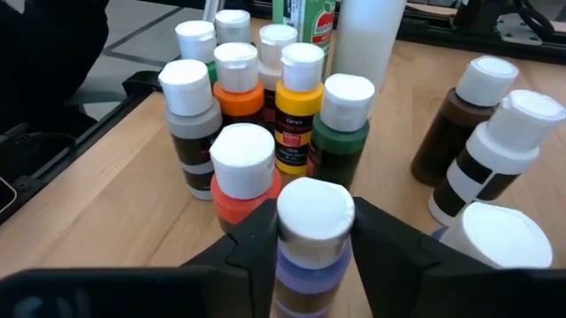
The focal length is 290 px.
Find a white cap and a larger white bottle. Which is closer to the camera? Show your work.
White cap: at (242, 149), depth ≈ 11.8 cm
Larger white bottle: at (370, 18), depth ≈ 21.5 cm
Comparison: 11.8 < 21.5
Answer: white cap
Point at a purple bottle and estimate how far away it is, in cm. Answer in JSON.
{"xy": [305, 286], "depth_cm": 10.7}
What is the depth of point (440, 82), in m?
0.352
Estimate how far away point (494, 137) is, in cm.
16.0
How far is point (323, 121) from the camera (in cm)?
16.5
